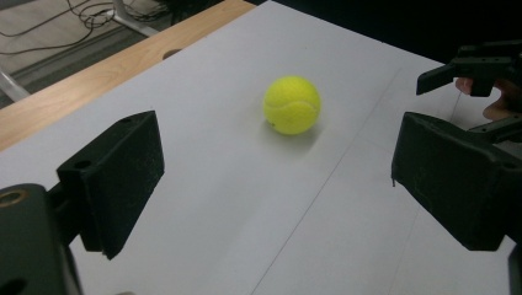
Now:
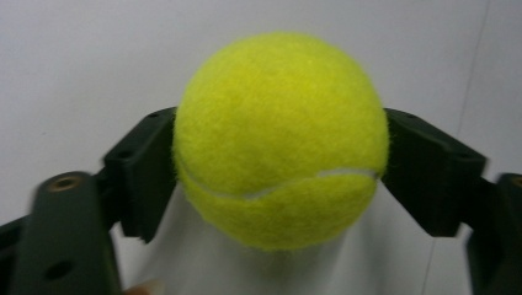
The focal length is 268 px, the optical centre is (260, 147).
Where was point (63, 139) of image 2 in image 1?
[220, 109]
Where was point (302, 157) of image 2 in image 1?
[294, 97]
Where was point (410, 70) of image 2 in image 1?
[351, 97]
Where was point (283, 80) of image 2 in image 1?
[291, 83]
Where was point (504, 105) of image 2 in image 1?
[392, 112]
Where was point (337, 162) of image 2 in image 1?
[302, 99]
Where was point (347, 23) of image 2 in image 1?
[326, 80]
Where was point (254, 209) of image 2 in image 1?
[284, 109]
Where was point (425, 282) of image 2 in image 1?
[341, 158]
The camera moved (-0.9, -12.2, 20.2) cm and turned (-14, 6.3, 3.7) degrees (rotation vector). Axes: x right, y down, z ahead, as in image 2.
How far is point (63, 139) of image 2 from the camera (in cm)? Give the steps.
Match in image 1: (220, 109)
Lens distortion: small
With the camera's turn undone = (220, 109) rotated by (14, -6.3, -3.7) degrees = (180, 40)
Shift in x = 180 - 63 = 117 px
Pixels from centre = 180 - 260 = -80 px
Depth = (focal length · move right - pixels from centre · move ahead) / shift = (268 · (-0.9) - (-80) · 20.2) / 117 = (-241.2 - (-1616)) / 117 = 1374.8 / 117 = 11.8 cm
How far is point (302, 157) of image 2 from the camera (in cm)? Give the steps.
Match in image 1: (294, 97)
Lens distortion: small
With the camera's turn undone = (294, 97) rotated by (14, -6.3, -3.7) degrees = (260, 24)
Shift in y = 24 - 157 = -133 px
Pixels from centre = 24 - 147 = -123 px
Depth = (focal length · move down - pixels from centre · move ahead) / shift = (268 · (-12.2) - (-123) · 20.2) / (-133) = (-3269.6 - (-2484.6)) / (-133) = -785 / (-133) = 5.9 cm
